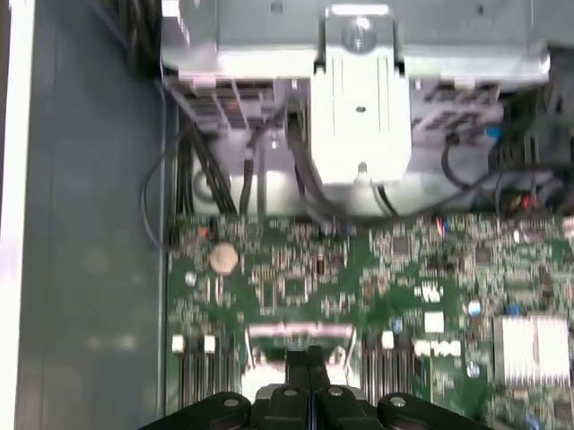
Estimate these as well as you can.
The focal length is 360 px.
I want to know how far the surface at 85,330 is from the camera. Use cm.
15 centimeters.
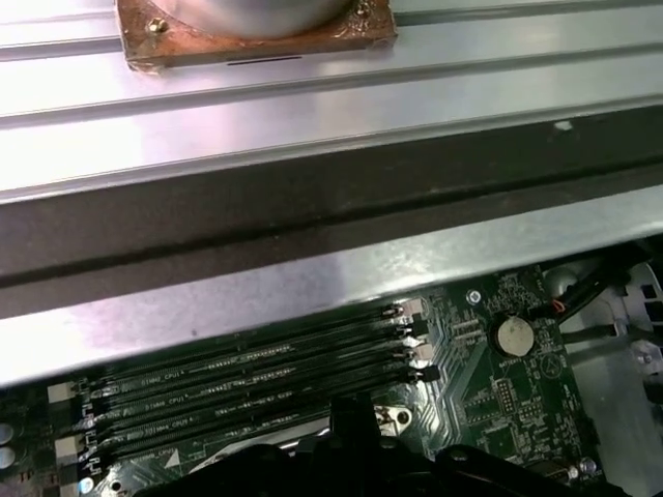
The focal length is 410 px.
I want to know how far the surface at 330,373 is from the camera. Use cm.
19 centimeters.
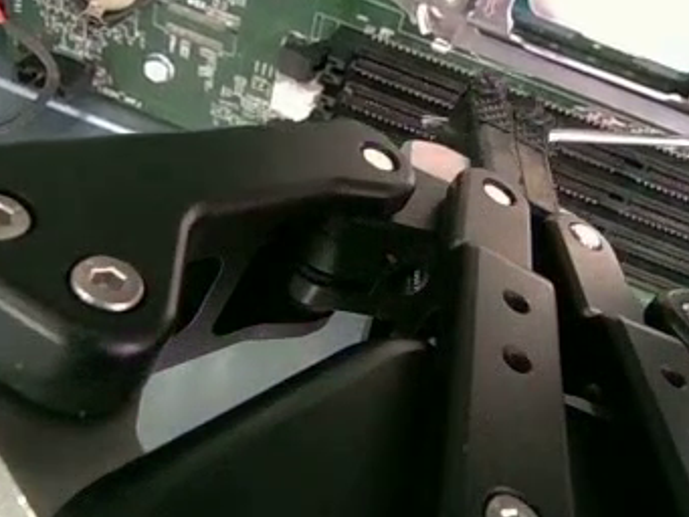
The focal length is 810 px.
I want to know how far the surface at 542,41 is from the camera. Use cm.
16 centimeters.
